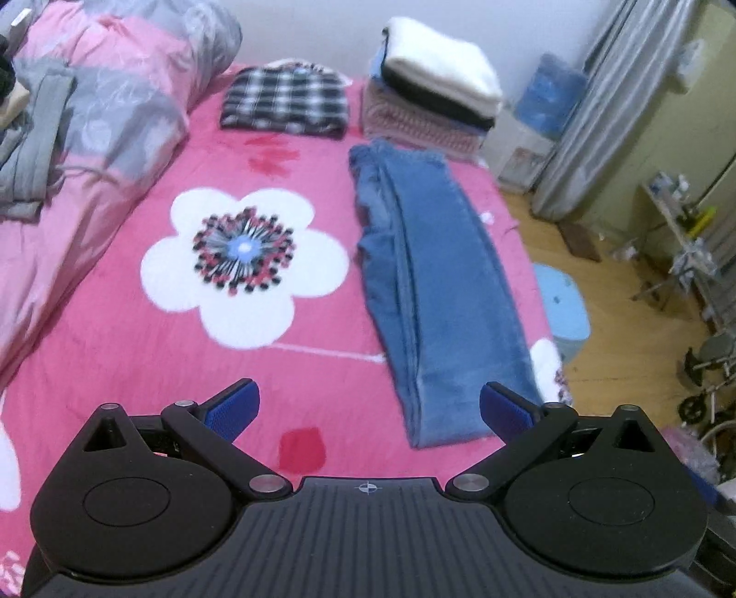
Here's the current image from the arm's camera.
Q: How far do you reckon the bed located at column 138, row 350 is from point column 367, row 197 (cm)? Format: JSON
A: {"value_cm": 32.1}
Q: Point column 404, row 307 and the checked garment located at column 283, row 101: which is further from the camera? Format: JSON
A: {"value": "checked garment located at column 283, row 101"}
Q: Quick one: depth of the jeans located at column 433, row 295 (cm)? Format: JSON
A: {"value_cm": 37.7}
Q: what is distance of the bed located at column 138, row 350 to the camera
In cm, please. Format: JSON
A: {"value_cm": 28.1}
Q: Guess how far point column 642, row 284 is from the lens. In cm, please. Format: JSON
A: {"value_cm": 153.4}
